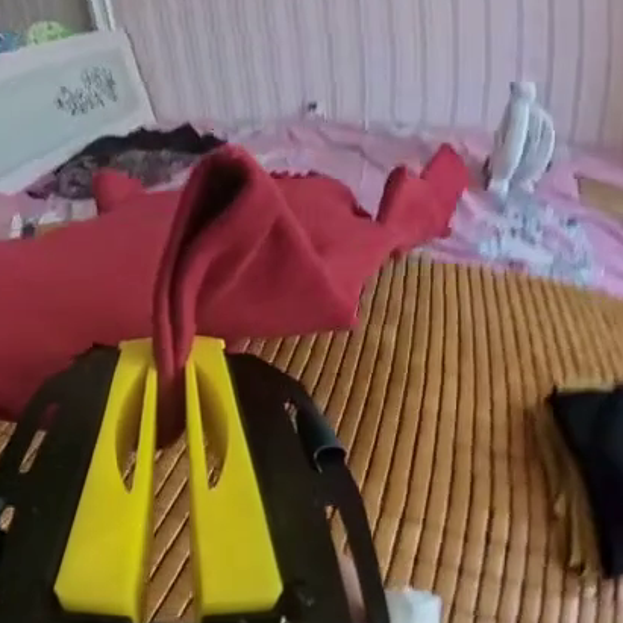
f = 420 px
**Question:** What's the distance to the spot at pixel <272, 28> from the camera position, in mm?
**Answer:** approximately 1714 mm

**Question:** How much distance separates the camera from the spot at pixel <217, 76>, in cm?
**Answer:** approximately 189.7 cm

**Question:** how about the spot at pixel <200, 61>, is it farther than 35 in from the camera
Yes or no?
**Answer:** yes

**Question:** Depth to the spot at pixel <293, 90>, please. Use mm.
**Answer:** approximately 1881 mm

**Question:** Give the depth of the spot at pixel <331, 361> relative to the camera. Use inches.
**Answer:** approximately 25.4 in

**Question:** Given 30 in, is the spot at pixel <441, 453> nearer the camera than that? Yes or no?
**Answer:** yes

